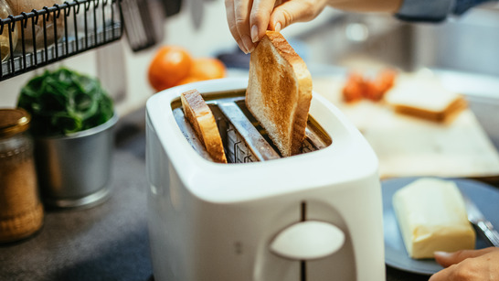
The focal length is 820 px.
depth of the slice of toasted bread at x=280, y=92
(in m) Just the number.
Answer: 0.733
